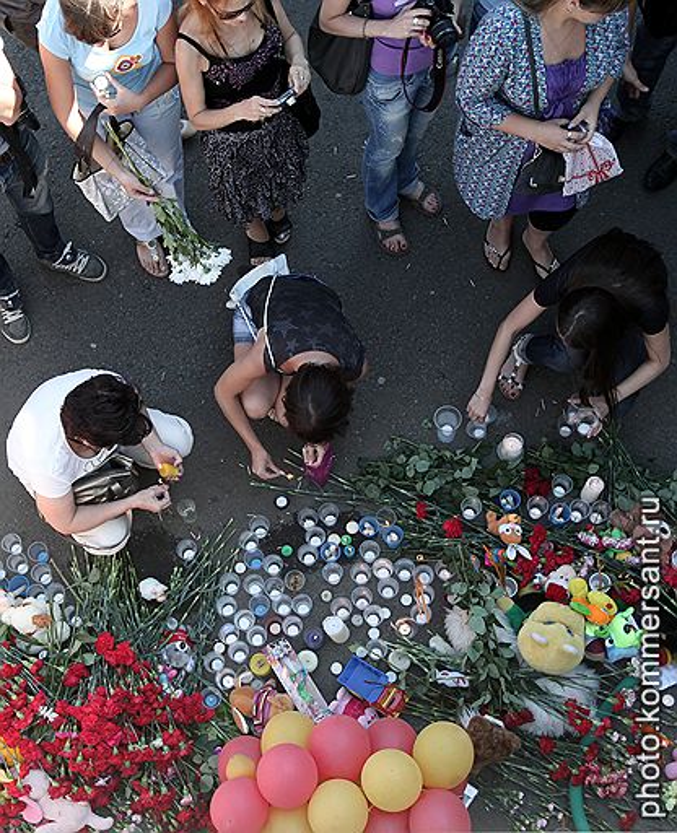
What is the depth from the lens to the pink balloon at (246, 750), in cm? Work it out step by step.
Edge pixels: (258, 739), (220, 781)
Actual size parallel to the image plane ~ 18.0 cm
Size in pixels = sqrt((258 - 220)**2 + (781 - 739)**2) = 57 px
Focal length ~ 920 px
Distance = focal length * actual size / size in pixels = 920 * 18.0 / 57 = 290.5 cm
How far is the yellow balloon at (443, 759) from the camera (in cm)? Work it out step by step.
Edge pixels: (443, 721), (443, 789)
Actual size parallel to the image plane ~ 20.8 cm
Size in pixels = 789 - 721 = 68 px
Distance = focal length * actual size / size in pixels = 920 * 20.8 / 68 = 281.4 cm
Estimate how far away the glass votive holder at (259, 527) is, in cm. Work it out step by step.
Edge pixels: (259, 515), (259, 539)
Actual size parallel to the image plane ~ 9.8 cm
Size in pixels = 539 - 515 = 24 px
Distance = focal length * actual size / size in pixels = 920 * 9.8 / 24 = 375.7 cm
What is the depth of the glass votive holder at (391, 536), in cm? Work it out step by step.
Edge pixels: (393, 524), (393, 549)
Actual size parallel to the image plane ~ 9.8 cm
Size in pixels = 549 - 524 = 25 px
Distance = focal length * actual size / size in pixels = 920 * 9.8 / 25 = 360.6 cm
